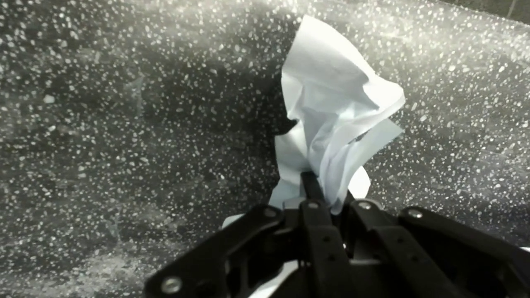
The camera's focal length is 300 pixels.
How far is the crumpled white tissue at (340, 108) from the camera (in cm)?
14.3
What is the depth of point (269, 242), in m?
0.116
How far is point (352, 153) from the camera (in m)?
0.145
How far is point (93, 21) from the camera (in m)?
0.153
